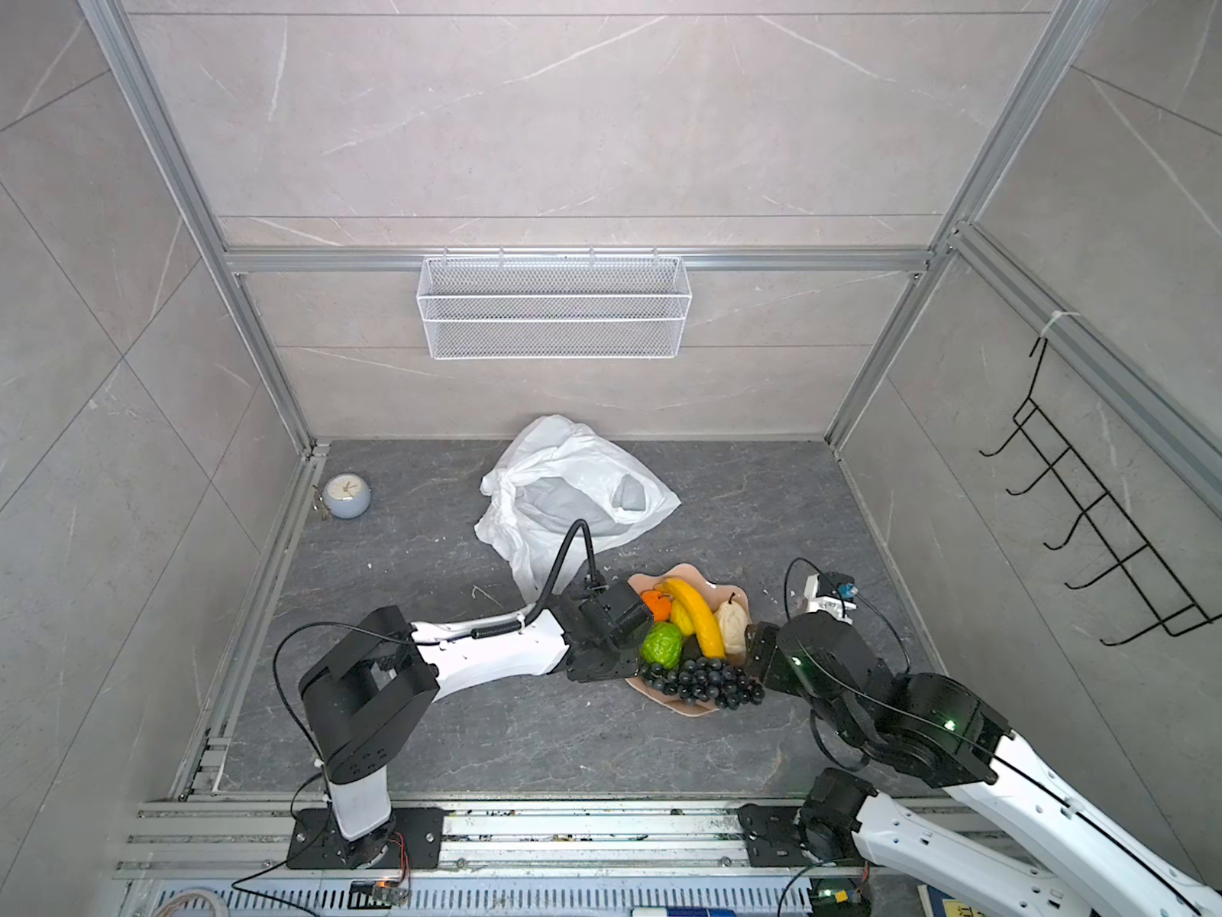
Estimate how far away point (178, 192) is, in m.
0.832
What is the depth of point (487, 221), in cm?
89.6
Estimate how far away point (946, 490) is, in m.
0.953
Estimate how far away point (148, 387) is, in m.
0.781
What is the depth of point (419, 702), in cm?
45.2
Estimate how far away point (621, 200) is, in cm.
87.1
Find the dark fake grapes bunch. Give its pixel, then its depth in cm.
(720, 684), 79.1 cm
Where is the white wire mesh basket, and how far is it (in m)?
(646, 314), 0.896 m
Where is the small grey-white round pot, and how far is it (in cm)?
(346, 495), 108.1 cm
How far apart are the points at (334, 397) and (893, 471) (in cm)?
114.4
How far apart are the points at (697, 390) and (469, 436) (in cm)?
50.2
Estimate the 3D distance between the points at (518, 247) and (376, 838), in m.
0.865
